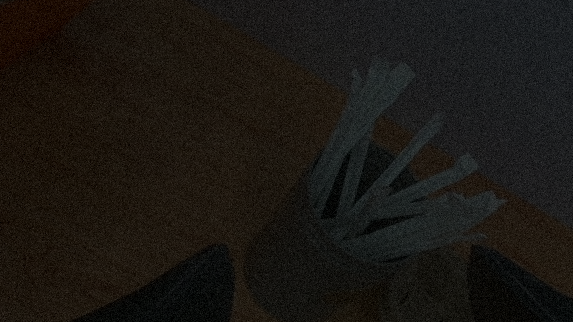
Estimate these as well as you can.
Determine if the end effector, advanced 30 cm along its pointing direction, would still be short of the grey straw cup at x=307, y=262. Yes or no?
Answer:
No.
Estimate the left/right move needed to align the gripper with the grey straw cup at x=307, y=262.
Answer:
3 cm left.
